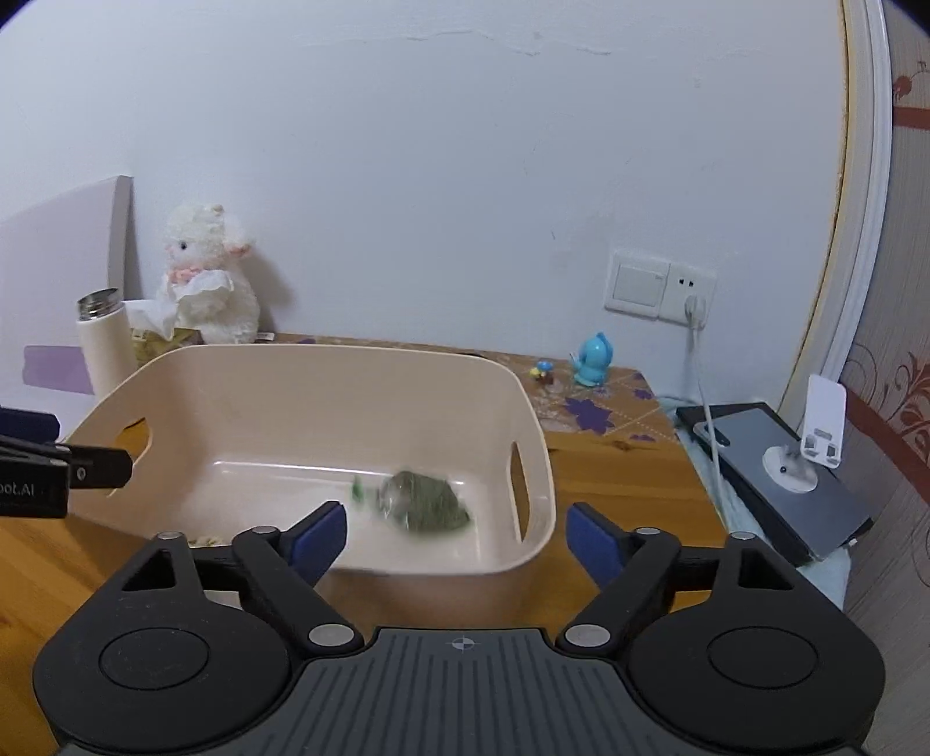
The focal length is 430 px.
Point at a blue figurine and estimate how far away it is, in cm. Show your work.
Position in the image: (592, 360)
Edges: (583, 386), (601, 332)
Span in the image = √((601 − 583)² + (386 − 332)²) = 57 px
Real span ≈ 7.5 cm
Distance from the camera = focal length × real span ÷ span in the image = 430 × 7.5 ÷ 57 = 56.6 cm
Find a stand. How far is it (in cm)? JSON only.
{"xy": [779, 471], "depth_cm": 46.5}
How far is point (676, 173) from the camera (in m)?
0.482
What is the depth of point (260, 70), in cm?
42.1
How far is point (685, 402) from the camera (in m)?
0.639
